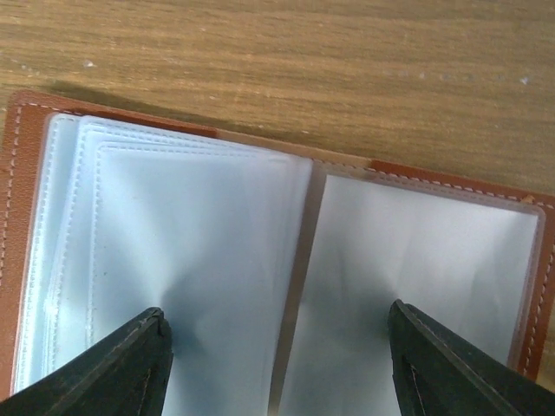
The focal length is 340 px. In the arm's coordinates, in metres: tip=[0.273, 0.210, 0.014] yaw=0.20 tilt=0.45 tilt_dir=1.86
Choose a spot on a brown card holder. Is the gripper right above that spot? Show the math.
Brown card holder: at (29, 108)
Where the gripper would land: (281, 322)
Error right in the picture ~ -0.077 m
Error up in the picture ~ 0.065 m
Picture right, in the arm's axes = (cos(yaw), sin(yaw)) = (cos(0.20), sin(0.20)) = (0.980, 0.199)
Picture up, in the arm's axes = (-sin(yaw), cos(yaw)) = (-0.199, 0.980)
Move = error right * picture right + error up * picture up = -0.077 * (0.980, 0.199) + 0.065 * (-0.199, 0.980) = (-0.088, 0.048) m
Target = tip + move = (0.273, 0.210) + (-0.088, 0.048) = (0.185, 0.258) m
Distance to move = sqrt((-0.088)**2 + 0.048**2) = 0.100 m
Lined up (within 0.02 m)? 0.100 >= 0.02, so no
